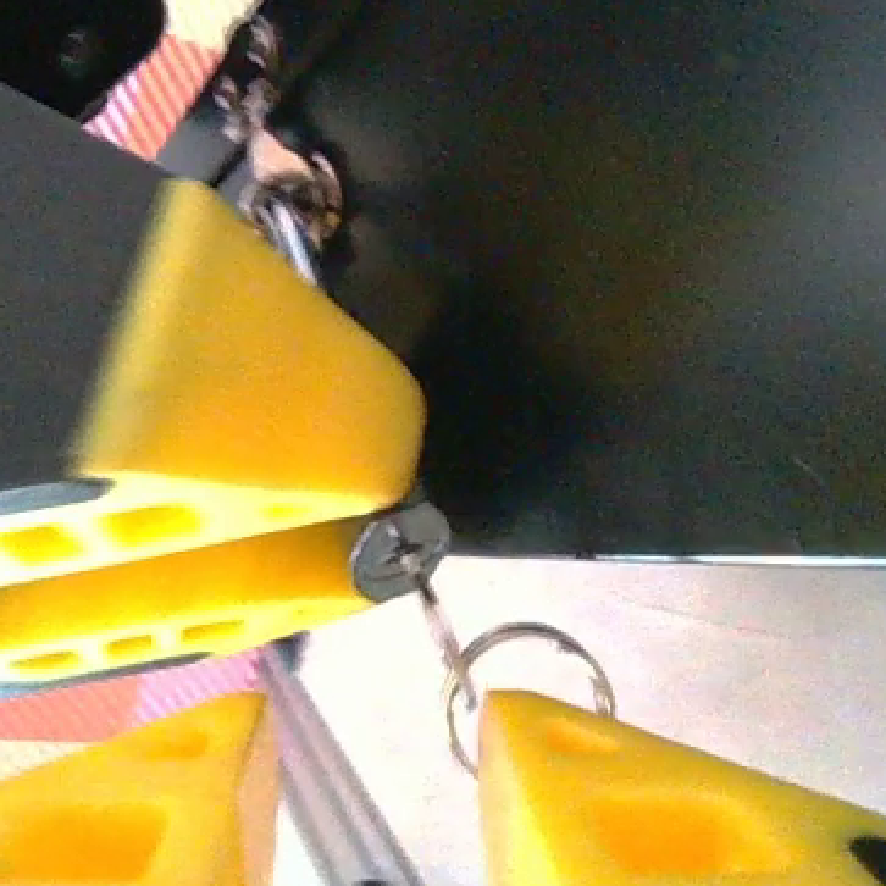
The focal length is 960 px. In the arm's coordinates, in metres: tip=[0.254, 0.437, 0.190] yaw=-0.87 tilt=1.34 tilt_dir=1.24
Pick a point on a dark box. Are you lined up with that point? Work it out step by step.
Dark box: at (762, 157)
Spot straight below the gripper: right of the picture
Offset right in the picture ≈ 0.048 m (measured parallel to the ground, though from here the point appears left of the landing spot)
Offset up in the picture ≈ 0.040 m
Picture right, in the arm's axes = (cos(yaw), sin(yaw)) = (cos(-0.87), sin(-0.87)) = (0.645, -0.764)
Picture up, in the arm's axes = (-sin(yaw), cos(yaw)) = (0.764, 0.645)
Move = offset right × picture right + offset up × picture up = 0.048 × (0.645, -0.764) + 0.040 × (0.764, 0.645) = (0.062, -0.011) m
Goal = tip + move = (0.254, 0.437) + (0.062, -0.011) = (0.316, 0.426) m
Length of the move = √(0.062² + (-0.011)²) = 0.063 m
Lined up (within 0.02 m)? 0.063 ≥ 0.02, so no
